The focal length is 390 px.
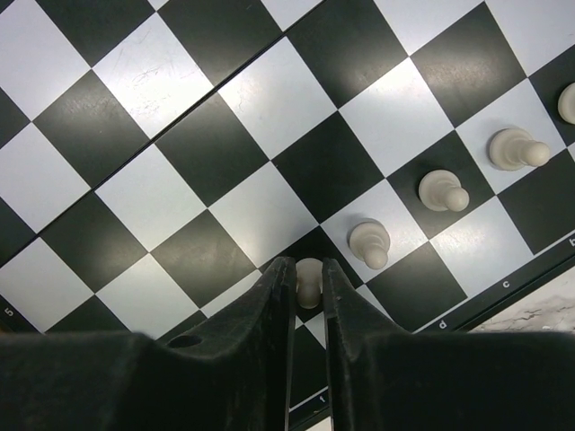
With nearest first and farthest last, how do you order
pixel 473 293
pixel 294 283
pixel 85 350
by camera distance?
pixel 85 350
pixel 294 283
pixel 473 293

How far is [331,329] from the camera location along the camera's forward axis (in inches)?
3.23

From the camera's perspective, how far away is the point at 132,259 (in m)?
0.165

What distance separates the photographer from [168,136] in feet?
0.494

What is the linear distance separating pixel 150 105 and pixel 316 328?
0.362ft

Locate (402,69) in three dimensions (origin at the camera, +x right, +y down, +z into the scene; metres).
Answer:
(0.041, -0.053, 0.138)

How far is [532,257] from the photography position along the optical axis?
0.151 metres

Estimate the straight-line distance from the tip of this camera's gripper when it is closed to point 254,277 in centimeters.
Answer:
2.6

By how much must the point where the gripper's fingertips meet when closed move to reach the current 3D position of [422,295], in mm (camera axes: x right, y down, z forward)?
(49, 14, 10)

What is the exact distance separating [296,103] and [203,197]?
51 mm

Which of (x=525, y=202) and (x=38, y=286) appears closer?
(x=525, y=202)

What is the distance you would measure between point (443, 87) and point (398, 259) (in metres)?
0.068

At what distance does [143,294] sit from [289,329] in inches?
3.11

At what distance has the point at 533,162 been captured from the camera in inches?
4.77

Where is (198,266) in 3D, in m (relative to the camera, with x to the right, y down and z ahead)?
(-0.036, 0.021, 0.163)

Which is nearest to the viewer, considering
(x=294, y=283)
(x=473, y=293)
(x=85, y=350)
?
(x=85, y=350)

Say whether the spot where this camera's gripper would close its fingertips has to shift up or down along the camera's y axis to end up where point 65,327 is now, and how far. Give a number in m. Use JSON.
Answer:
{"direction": "down", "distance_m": 0.029}

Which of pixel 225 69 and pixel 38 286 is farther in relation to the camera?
pixel 38 286

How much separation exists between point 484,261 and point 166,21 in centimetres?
15.1

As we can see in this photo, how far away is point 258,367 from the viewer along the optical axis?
0.068 metres

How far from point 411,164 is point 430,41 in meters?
0.044

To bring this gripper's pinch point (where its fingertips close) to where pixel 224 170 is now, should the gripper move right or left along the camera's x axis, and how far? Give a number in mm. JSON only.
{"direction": "left", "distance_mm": 32}

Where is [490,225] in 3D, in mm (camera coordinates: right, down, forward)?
(81, 4, 149)

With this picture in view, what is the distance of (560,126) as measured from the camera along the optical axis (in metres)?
0.137

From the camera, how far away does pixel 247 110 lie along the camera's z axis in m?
0.146

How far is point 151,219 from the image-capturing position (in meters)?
0.160
